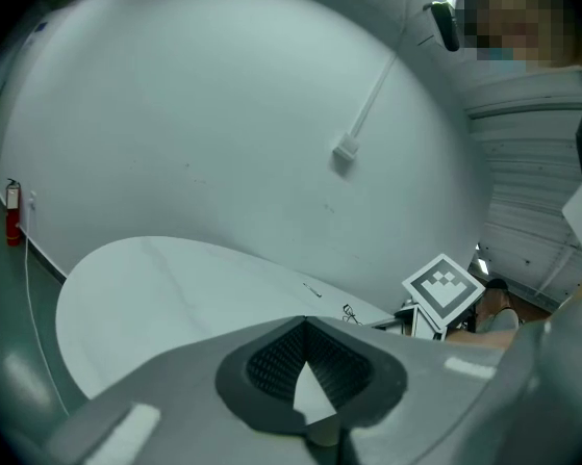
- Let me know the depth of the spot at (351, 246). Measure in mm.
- ~703 millimeters
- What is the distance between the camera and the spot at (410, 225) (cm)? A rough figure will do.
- ~76 centimeters
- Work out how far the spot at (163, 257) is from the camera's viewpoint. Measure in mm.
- ~321 millimeters
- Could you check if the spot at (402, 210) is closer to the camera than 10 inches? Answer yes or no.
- No
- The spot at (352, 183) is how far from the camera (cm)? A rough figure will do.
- ~64 centimeters
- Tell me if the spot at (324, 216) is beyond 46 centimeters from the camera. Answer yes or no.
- Yes
